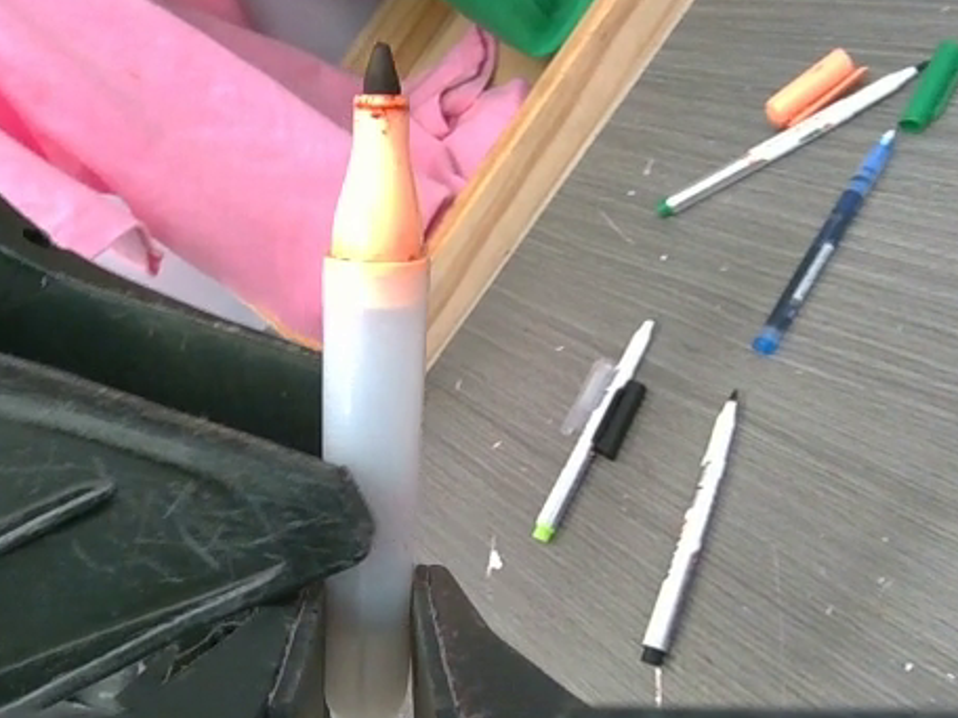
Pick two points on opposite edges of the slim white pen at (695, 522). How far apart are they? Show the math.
True size ~ 13.2 cm
Opposite edges: (649, 664), (737, 394)
Apparent size = sqrt((737 - 649)**2 + (664 - 394)**2) = 284 px
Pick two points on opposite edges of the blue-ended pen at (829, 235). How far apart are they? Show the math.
True size ~ 12.0 cm
Opposite edges: (760, 353), (892, 131)
Apparent size = sqrt((892 - 760)**2 + (353 - 131)**2) = 258 px
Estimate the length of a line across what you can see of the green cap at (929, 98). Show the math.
True size ~ 4.3 cm
Opposite edges: (913, 131), (957, 44)
Apparent size = sqrt((957 - 913)**2 + (131 - 44)**2) = 97 px
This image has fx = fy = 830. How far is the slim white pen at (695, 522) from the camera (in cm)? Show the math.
Distance = focal length * true size / apparent size = 830 * 13.2 / 284 = 38.6 cm
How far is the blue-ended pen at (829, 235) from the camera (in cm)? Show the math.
Distance = focal length * true size / apparent size = 830 * 12.0 / 258 = 38.6 cm
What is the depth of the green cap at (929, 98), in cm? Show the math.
Distance = focal length * true size / apparent size = 830 * 4.3 / 97 = 36.8 cm
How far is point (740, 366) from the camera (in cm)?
39.4
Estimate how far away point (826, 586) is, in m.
0.336
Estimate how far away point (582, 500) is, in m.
0.424
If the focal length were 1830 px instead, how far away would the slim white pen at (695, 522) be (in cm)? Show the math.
Distance = focal length * true size / apparent size = 1830 * 13.2 / 284 = 85.1 cm
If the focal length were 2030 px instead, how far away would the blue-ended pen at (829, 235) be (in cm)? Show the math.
Distance = focal length * true size / apparent size = 2030 * 12.0 / 258 = 94.4 cm
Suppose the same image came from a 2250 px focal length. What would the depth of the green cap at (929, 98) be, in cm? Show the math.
Distance = focal length * true size / apparent size = 2250 * 4.3 / 97 = 99.7 cm
